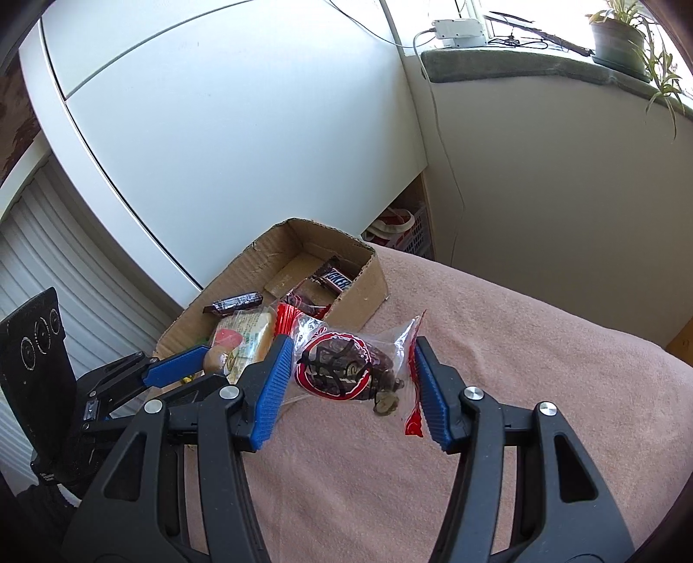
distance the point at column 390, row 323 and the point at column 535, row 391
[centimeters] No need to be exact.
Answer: Around 15 cm, point to point.
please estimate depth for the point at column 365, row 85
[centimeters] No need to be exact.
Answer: Approximately 43 cm.
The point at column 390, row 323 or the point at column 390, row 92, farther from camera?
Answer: I'd go with the point at column 390, row 92.
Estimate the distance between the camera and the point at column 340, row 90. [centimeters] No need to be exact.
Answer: 40 cm, roughly.
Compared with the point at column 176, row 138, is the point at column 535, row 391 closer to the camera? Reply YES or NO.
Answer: YES
